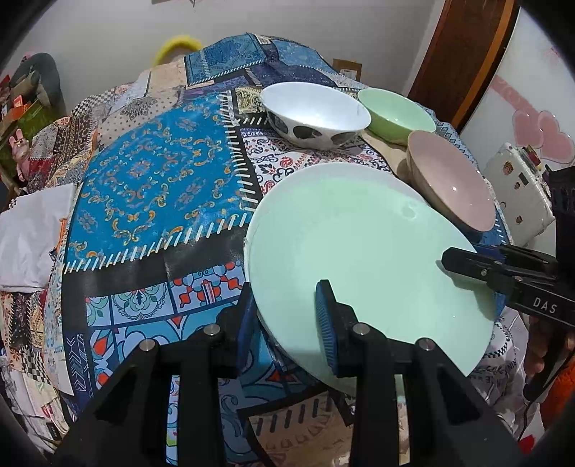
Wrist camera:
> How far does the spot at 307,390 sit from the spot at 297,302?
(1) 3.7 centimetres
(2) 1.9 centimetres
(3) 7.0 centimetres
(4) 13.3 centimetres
(3) 7.0 centimetres
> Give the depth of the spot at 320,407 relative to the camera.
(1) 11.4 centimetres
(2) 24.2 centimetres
(1) 11.4 centimetres
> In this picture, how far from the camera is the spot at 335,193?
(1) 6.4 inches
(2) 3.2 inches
(1) 6.4 inches
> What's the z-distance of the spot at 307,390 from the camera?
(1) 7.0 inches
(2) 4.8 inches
(2) 4.8 inches
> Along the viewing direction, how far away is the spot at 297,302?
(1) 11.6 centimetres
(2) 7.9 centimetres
(1) 11.6 centimetres
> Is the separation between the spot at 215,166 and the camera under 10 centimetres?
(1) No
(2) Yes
(1) No
